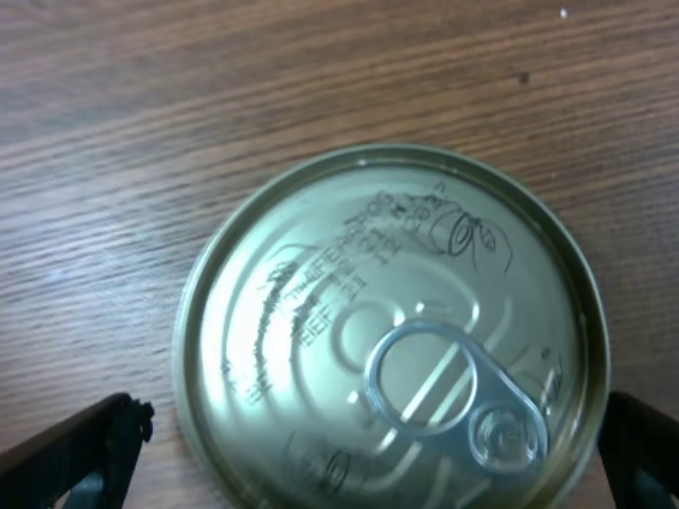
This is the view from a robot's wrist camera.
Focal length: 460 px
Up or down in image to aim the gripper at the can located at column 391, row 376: up
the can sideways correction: right 0.2 in
